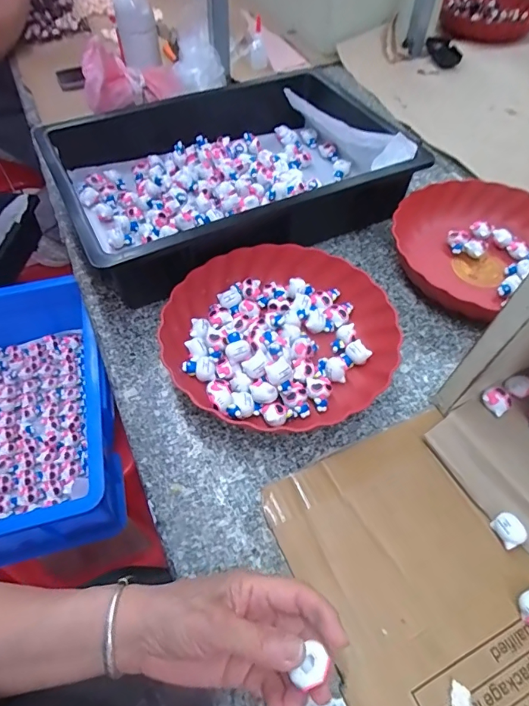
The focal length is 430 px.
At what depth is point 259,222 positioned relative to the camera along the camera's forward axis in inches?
19.67

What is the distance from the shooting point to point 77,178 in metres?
0.660

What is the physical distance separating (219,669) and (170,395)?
25.1cm

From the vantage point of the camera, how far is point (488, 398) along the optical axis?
0.415 meters

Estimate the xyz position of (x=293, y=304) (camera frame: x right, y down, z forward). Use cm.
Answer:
(3.5, -5.7, 50.9)

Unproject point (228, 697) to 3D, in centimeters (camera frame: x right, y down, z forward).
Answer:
(-2.6, 24.9, 30.8)

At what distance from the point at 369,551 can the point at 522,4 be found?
4.233 feet

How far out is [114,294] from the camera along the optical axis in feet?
1.812

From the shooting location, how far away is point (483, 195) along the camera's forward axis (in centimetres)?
61.2

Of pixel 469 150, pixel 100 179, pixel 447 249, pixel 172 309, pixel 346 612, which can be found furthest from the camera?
pixel 469 150

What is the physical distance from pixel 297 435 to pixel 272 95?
0.557 metres

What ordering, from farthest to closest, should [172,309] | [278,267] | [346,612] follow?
[278,267] → [172,309] → [346,612]

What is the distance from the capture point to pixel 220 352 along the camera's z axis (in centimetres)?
45.8

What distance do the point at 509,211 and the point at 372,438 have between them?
16.78 inches

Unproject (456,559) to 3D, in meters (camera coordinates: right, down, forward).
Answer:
(0.159, 0.171, 0.353)

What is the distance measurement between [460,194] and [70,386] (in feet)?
2.190

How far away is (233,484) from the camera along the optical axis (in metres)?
0.403

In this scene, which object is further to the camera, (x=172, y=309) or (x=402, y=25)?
(x=402, y=25)

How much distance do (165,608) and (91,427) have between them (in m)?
0.324

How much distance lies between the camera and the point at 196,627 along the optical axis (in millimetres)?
258

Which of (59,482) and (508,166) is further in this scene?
(508,166)

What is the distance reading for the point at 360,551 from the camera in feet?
1.166

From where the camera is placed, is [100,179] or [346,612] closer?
[346,612]
